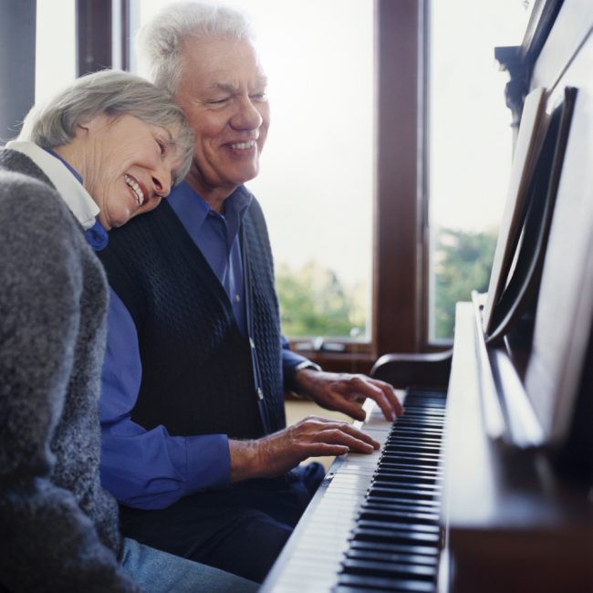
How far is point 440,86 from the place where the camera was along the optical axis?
8.14 ft

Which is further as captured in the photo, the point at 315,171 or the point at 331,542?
the point at 315,171

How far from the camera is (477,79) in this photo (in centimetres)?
244

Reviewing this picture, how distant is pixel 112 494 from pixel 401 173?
1.65m

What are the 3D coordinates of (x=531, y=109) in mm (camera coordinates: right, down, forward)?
(369, -293, 1119)

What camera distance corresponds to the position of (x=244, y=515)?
1246 mm

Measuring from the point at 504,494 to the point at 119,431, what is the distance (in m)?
0.79

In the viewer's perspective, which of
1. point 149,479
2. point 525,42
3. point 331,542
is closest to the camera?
point 331,542

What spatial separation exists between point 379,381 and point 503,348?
468 mm

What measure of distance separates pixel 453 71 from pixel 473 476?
2157 mm

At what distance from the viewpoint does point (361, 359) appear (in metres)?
2.55

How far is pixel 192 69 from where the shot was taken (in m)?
1.55

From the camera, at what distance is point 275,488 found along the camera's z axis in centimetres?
150

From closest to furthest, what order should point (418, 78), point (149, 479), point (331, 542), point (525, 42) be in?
point (331, 542), point (149, 479), point (525, 42), point (418, 78)

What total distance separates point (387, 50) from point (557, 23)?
4.40 feet

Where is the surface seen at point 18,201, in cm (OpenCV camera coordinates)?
(-31, -11, 79)

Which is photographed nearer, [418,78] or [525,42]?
[525,42]

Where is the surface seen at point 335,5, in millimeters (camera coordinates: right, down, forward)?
(139, -1042, 2555)

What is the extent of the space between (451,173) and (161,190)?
1494 mm

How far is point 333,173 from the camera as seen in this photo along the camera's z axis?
2.61 m

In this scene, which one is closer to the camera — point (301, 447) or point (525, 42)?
point (301, 447)

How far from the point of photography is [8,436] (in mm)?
721

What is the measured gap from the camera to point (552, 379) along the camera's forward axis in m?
0.67
